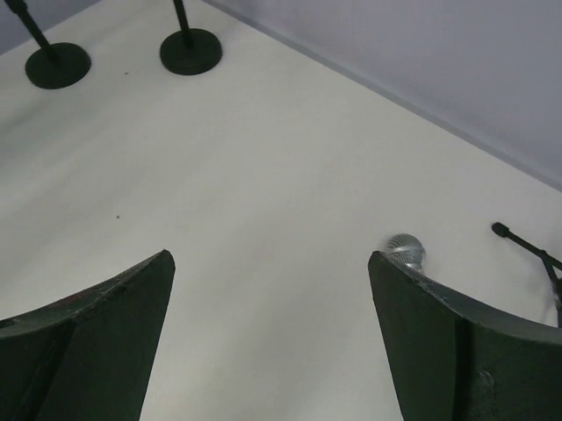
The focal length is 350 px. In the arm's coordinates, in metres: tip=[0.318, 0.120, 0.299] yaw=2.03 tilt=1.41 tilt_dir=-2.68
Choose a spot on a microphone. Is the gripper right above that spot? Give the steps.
Microphone: at (402, 247)
Going straight down, the gripper lands at: (271, 356)
Gap right in the image ~ 0.153 m
Gap up in the image ~ 0.114 m
Image right, in the arm's axes = (cos(yaw), sin(yaw)) = (cos(2.03), sin(2.03)) = (-0.443, 0.896)
Image up, in the arm's axes = (-sin(yaw), cos(yaw)) = (-0.896, -0.443)
Move = gap right * image right + gap up * image up = 0.153 * (-0.443, 0.896) + 0.114 * (-0.896, -0.443) = (-0.170, 0.087) m
Target = tip + move = (0.318, 0.120) + (-0.170, 0.087) = (0.148, 0.207) m
Distance to move = sqrt((-0.170)**2 + 0.087**2) = 0.191 m
Lined up (within 0.02 m)? 0.191 >= 0.02, so no
